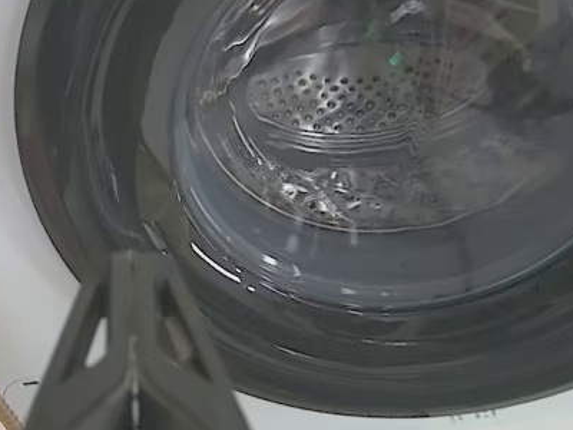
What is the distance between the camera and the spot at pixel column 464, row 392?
around 58.8 centimetres
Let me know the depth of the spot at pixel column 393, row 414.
around 60.6 centimetres
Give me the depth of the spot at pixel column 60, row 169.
around 48.1 centimetres
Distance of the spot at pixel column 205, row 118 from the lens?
around 50.1 centimetres
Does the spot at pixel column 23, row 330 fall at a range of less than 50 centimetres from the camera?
nope
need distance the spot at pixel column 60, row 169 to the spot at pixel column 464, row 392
around 35.6 centimetres
